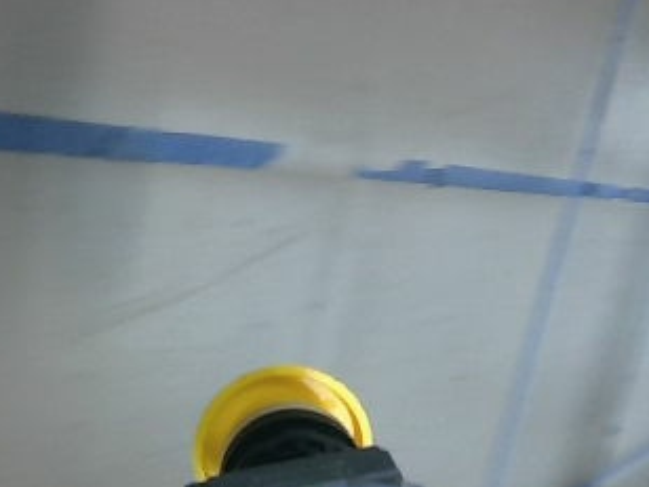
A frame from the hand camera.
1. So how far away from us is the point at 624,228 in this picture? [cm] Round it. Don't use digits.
seventy-six centimetres
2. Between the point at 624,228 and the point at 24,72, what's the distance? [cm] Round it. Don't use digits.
fifty-seven centimetres
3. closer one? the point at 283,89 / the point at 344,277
the point at 283,89
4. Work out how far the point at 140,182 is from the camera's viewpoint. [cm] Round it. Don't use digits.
thirty-four centimetres
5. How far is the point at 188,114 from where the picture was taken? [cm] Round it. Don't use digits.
thirty-six centimetres
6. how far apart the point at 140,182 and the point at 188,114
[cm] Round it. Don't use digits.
three centimetres
